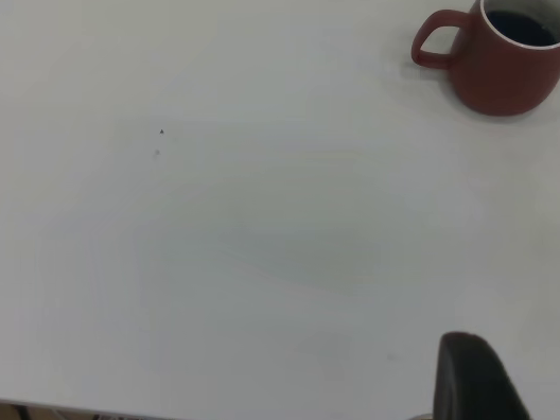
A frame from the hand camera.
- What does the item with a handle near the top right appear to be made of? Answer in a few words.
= Probably glazed ceramic
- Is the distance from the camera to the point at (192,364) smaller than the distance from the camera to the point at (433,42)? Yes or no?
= Yes
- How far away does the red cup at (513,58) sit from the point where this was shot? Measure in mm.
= 498
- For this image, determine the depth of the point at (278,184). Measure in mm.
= 528
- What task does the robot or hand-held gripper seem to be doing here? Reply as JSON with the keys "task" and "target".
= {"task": "reaching for or moving a cup on a table", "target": "dark red cup"}
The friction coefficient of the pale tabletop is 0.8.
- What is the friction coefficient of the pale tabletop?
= 0.8
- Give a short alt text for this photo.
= Dark red cup on a pale tabletop
